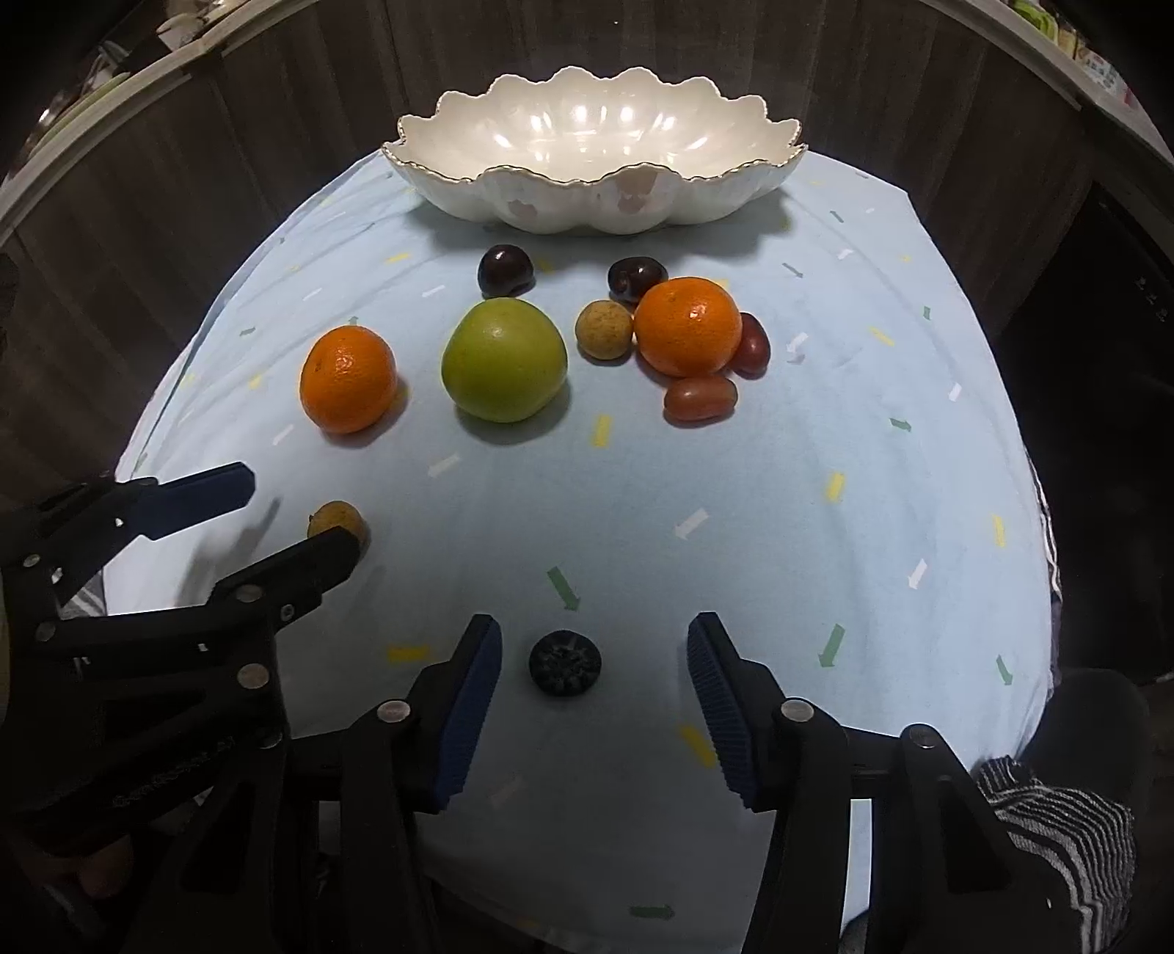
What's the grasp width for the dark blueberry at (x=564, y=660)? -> 2 cm
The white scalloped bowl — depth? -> 29 cm
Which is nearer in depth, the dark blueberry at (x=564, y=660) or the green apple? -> the dark blueberry
